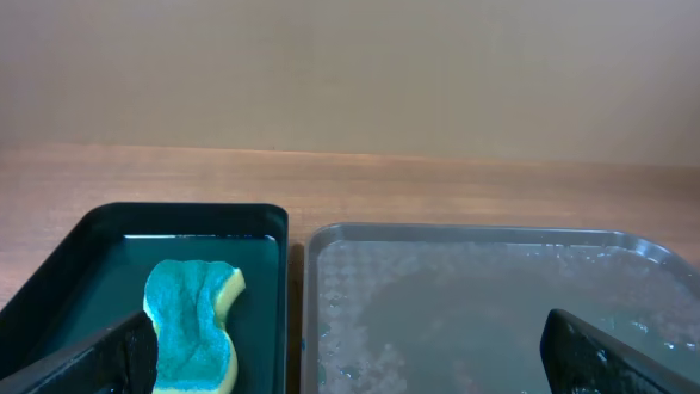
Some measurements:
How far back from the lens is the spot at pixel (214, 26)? Its depth is about 503 millimeters.
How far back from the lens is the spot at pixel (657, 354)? Its depth is about 315 millimeters.
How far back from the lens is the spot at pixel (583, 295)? Its depth is about 370 millimeters.
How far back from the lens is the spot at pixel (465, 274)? Its depth is about 383 millimeters.
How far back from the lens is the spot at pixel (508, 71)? Its depth is about 576 millimeters.
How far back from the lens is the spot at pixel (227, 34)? Its depth is about 509 millimeters.
